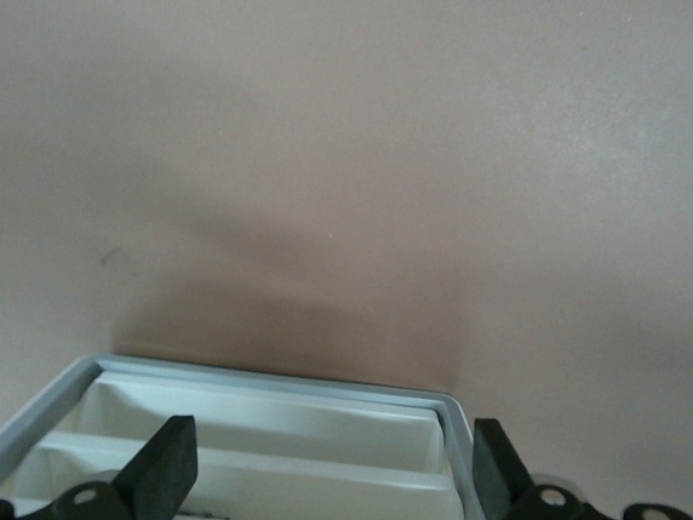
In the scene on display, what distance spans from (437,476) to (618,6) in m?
0.30

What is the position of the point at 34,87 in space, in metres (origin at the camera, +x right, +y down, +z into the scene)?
(-0.196, -0.108, 0.303)

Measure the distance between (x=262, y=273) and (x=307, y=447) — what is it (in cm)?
13.6

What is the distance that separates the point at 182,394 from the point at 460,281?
21.5cm

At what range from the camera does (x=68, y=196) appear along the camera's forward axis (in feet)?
1.06

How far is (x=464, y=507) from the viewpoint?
272 mm

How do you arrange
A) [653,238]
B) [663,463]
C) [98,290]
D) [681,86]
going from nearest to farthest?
[681,86]
[653,238]
[98,290]
[663,463]

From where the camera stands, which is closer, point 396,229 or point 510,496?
point 510,496

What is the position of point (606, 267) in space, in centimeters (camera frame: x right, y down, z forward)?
(18.1, 0.5, 31.9)

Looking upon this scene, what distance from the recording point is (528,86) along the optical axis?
0.28 metres

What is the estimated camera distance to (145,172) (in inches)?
12.44

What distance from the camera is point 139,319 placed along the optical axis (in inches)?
13.87

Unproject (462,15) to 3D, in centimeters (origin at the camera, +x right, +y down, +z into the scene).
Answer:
(6.8, -14.4, 27.5)

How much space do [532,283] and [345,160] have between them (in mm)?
155

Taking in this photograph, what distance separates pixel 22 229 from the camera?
0.33m

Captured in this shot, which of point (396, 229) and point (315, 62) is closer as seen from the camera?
point (315, 62)

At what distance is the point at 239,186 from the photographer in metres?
0.32

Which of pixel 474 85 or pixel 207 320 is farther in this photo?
pixel 207 320

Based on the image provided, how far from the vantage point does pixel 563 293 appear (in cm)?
32.7

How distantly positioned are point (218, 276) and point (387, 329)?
12.7 cm

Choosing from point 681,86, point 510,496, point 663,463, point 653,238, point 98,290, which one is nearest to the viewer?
point 510,496

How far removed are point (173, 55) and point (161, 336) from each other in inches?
7.73

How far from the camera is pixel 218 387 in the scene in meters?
0.34
